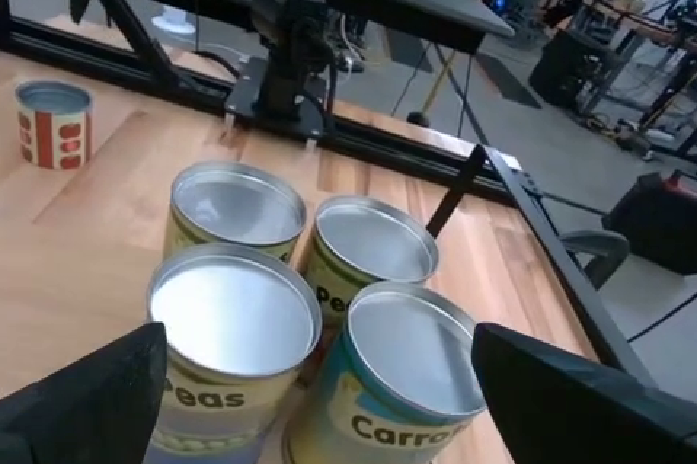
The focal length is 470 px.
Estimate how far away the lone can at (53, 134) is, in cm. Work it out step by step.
True size: about 8.2 cm
Edges: (53, 80), (53, 169)
Size in the image = 169 - 80 = 89 px
Depth = focal length * true size / size in the image = 470 * 8.2 / 89 = 43.3 cm
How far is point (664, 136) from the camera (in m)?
3.346
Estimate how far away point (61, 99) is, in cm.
42.1
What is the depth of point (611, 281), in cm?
210.4
